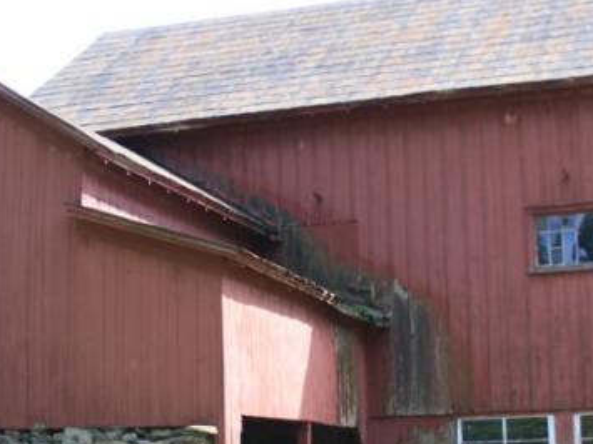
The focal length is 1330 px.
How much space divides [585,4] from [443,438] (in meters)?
7.79

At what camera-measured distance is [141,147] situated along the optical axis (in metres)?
23.0

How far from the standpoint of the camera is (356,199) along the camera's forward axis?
21385mm

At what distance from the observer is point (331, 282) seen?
69.6ft

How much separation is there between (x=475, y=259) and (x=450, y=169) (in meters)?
1.48

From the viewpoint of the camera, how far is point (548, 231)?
20480mm

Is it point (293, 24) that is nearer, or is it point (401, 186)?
point (401, 186)

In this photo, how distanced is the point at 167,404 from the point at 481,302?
238 inches

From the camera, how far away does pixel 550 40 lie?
849 inches

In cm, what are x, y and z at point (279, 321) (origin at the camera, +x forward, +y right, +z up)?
(1788, -22, -134)

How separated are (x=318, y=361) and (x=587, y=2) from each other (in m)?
8.24

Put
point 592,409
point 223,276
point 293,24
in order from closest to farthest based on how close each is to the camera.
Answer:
point 223,276, point 592,409, point 293,24

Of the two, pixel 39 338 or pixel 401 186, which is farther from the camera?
pixel 401 186

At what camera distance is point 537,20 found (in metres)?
22.5

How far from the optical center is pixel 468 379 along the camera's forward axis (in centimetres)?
2045

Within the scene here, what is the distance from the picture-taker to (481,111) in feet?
68.5

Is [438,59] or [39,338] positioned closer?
[39,338]

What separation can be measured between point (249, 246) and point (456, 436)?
4.49 metres

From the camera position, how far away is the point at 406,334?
2083 cm

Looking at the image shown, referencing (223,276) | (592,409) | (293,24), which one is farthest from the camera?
(293,24)

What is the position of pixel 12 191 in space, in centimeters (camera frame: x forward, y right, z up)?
(1814, -387, 42)

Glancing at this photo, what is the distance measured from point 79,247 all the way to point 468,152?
6.63 metres

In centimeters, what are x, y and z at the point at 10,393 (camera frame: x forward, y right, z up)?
(1758, -378, -227)
